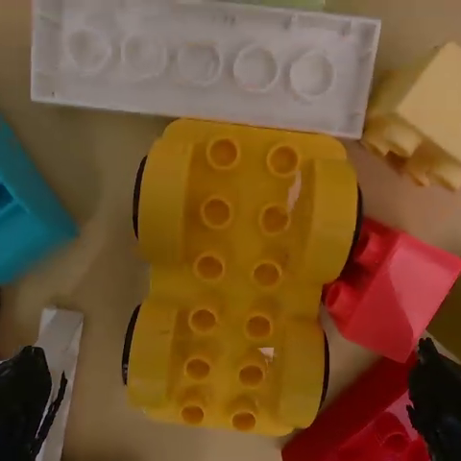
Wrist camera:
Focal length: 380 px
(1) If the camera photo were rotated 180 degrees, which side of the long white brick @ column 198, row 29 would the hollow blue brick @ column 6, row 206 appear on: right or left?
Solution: right
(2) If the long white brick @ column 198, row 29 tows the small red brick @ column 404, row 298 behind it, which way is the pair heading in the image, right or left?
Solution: left
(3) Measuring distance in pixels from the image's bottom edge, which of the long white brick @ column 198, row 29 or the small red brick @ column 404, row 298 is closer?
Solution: the small red brick
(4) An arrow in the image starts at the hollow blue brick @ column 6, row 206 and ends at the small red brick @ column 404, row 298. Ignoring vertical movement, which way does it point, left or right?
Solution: right
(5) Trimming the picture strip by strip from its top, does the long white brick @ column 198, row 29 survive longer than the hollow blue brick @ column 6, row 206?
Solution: no
